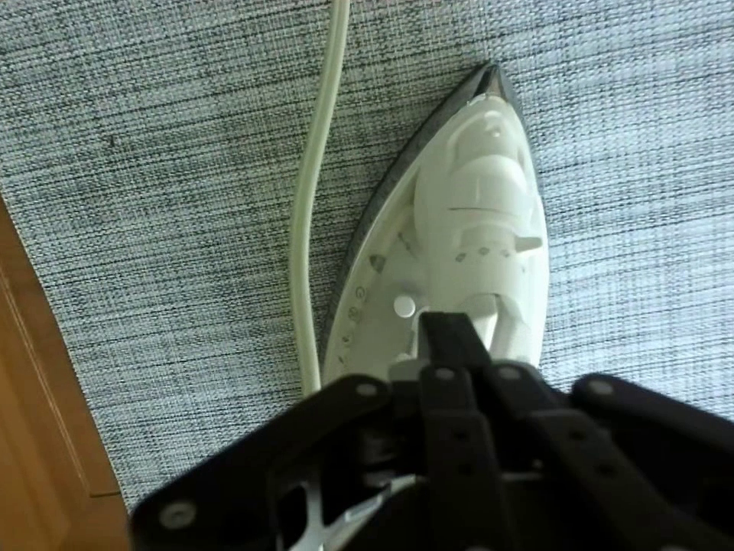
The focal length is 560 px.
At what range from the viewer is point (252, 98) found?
11.14 inches

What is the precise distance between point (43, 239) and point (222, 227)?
0.10 m

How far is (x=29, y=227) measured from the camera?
30.6cm

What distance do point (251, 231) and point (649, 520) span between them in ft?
0.84

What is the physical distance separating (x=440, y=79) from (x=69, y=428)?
305 mm

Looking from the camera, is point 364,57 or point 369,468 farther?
point 364,57

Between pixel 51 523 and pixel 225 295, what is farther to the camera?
pixel 51 523

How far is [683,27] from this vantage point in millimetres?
273

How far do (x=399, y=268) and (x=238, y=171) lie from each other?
0.10m

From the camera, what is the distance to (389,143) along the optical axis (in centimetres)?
29.0

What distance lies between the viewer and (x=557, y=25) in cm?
27.2

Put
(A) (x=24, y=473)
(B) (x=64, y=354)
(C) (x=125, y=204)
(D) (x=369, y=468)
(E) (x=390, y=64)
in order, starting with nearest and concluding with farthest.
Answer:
(D) (x=369, y=468) → (E) (x=390, y=64) → (C) (x=125, y=204) → (B) (x=64, y=354) → (A) (x=24, y=473)

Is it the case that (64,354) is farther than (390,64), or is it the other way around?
(64,354)

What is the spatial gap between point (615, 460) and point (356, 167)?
22.3 cm

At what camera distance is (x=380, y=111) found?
0.28m

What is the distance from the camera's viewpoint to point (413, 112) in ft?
0.94

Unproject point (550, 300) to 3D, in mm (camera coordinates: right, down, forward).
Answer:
(102, 14, 317)

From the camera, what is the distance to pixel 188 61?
0.28 meters

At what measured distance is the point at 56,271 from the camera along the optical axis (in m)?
0.31

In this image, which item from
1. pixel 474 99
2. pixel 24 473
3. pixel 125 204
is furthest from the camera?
pixel 24 473

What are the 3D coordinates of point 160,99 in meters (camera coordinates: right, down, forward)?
(-0.106, -0.090, 0.283)

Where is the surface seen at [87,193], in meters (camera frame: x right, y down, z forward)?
(-0.152, -0.045, 0.299)

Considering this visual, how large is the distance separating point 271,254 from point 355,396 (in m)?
0.20
